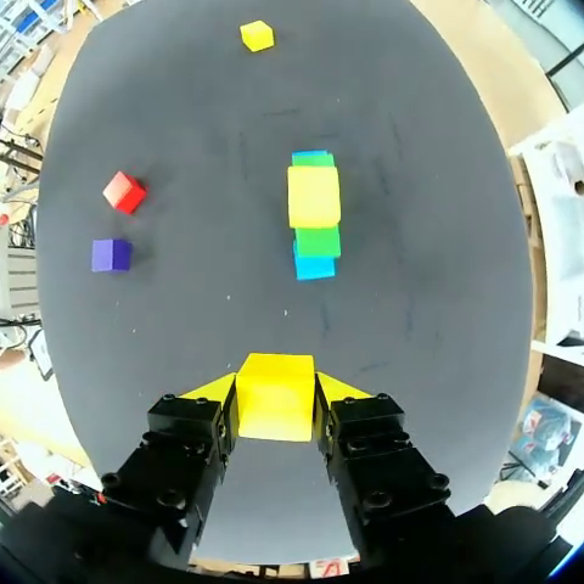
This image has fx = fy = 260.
[request] How wide should I open the fingers to get around the yellow cube near [314, 185] in inches?
[reply] 1.1 in or so.
[request] Which is the more faraway one, the yellow cube near [314, 185] or the blue cube near [310, 268]?
[reply] the blue cube
